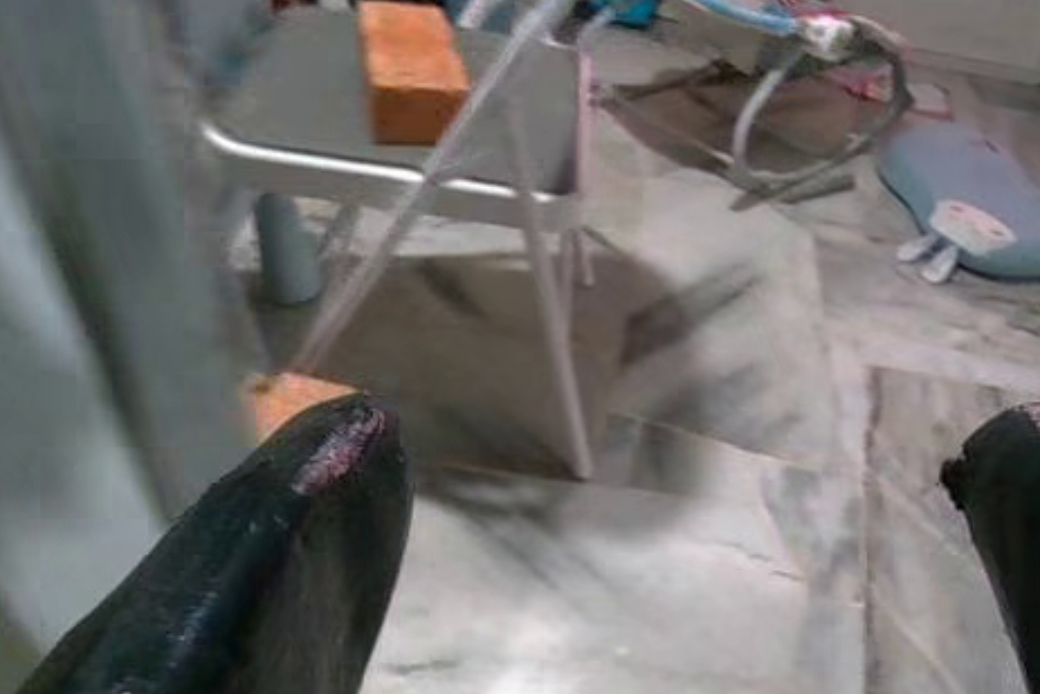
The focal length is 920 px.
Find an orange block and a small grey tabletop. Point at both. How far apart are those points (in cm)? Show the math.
Orange block: pixel (414, 70), depth ~ 88.0 cm
Small grey tabletop: pixel (302, 84), depth ~ 94.0 cm
Offset across the image ~ 12.9 cm
Depth offset = 94.0 - 88.0 = 6.0 cm
Distance = sqrt(offset across the image**2 + depth offset**2) = sqrt(12.9**2 + 6.0**2) = 14.2 cm
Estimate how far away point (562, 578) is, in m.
1.029
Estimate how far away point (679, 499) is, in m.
1.135
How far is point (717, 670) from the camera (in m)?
0.971
